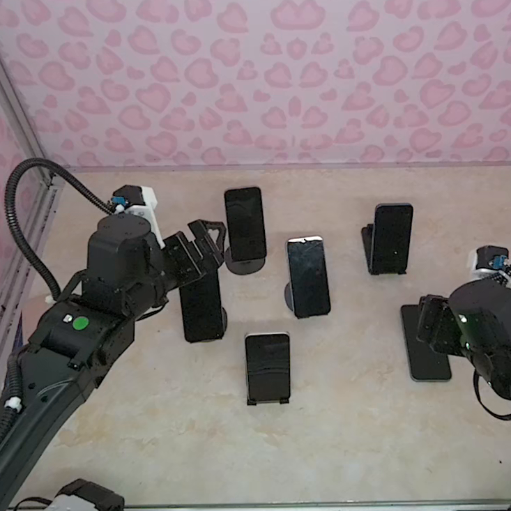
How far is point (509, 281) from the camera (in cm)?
63.1
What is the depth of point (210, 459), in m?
0.830
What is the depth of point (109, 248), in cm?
53.0
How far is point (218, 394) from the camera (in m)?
0.890
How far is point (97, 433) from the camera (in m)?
0.850
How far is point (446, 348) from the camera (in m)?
0.667
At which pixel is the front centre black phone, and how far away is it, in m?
(265, 379), 0.839 m
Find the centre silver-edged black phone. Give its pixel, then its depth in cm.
(309, 284), 95.8 cm
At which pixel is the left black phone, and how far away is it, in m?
(201, 304), 0.909 m
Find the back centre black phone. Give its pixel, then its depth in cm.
(243, 203), 97.0 cm
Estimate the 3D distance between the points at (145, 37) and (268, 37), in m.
0.237
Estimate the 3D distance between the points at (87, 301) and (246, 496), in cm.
43.7
